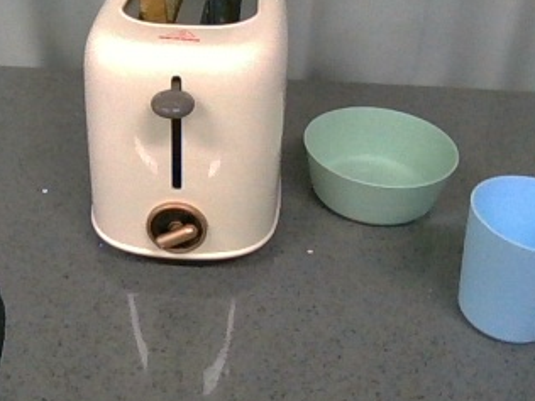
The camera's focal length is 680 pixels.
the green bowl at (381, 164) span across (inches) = 4.5
